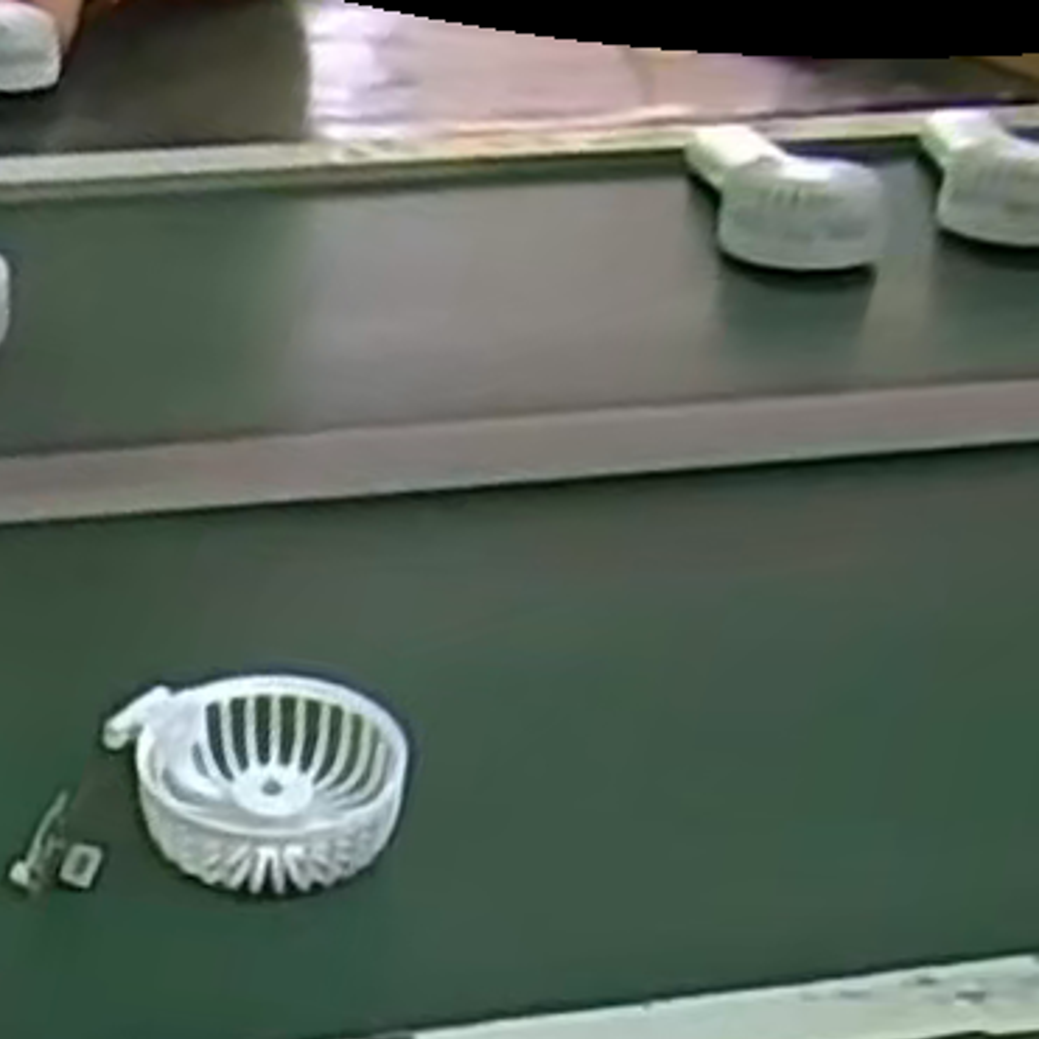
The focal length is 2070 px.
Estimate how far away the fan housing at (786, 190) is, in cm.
120.7
